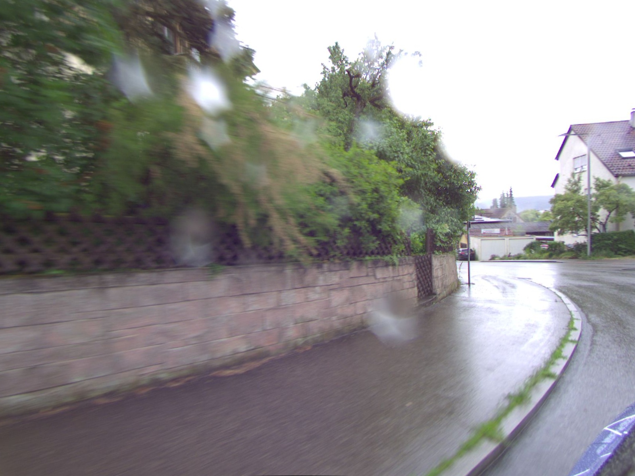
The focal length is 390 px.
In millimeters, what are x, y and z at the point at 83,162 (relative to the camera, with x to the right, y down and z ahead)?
(-2214, -688, 3629)

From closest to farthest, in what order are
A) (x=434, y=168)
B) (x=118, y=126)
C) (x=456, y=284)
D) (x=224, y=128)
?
(x=224, y=128), (x=118, y=126), (x=434, y=168), (x=456, y=284)

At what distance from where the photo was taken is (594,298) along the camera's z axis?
9.97 metres

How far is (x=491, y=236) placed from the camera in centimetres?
4667

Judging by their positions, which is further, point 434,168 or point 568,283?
point 568,283

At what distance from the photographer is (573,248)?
98.2 ft

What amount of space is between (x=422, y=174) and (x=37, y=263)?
8.20m

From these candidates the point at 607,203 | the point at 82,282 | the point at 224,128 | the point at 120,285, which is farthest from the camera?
the point at 607,203

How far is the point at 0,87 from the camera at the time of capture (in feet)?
8.33

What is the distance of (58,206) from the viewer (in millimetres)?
3165

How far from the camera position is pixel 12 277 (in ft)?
9.86

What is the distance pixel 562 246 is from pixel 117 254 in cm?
3399

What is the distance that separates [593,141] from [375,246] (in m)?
33.7

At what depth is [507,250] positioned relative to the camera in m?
46.5

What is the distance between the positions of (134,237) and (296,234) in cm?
208

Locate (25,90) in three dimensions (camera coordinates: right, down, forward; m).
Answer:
(-2.10, -1.02, 2.73)

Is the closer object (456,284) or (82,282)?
(82,282)

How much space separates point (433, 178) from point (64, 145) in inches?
351

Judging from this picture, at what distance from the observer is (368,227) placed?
21.1 feet

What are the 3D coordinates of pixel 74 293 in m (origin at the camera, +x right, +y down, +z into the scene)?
(-2.08, 0.45, 3.27)

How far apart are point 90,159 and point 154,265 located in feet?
3.87

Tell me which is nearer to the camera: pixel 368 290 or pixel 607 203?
pixel 368 290

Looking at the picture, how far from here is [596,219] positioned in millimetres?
29209
